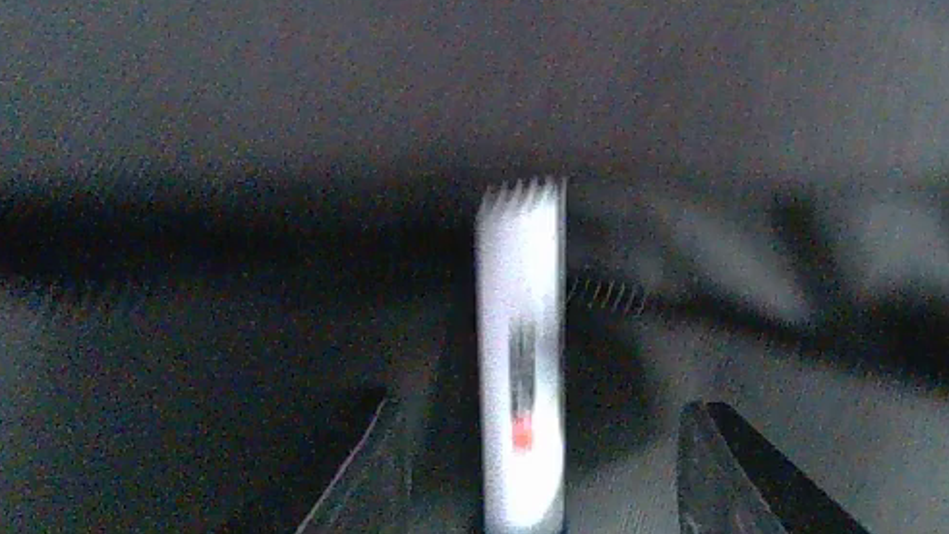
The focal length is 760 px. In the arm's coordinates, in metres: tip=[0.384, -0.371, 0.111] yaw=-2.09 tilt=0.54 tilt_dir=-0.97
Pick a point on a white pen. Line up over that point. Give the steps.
White pen: at (522, 366)
Going straight down, the gripper lands at: (545, 447)
Offset right in the picture ~ -0.004 m
Offset up in the picture ~ 0.011 m
Picture right, in the arm's axes = (cos(yaw), sin(yaw)) = (cos(-2.09), sin(-2.09)) = (-0.496, -0.868)
Picture up, in the arm's axes = (-sin(yaw), cos(yaw)) = (0.868, -0.496)
Move = offset right * picture right + offset up * picture up = -0.004 * (-0.496, -0.868) + 0.011 * (0.868, -0.496) = (0.012, -0.002) m
New position = tip + move = (0.384, -0.371) + (0.012, -0.002) = (0.396, -0.373) m
Length of the move = sqrt(0.012**2 + (-0.002)**2) = 0.012 m
Lined up already (within 0.02 m)? 0.012 < 0.02, so yes
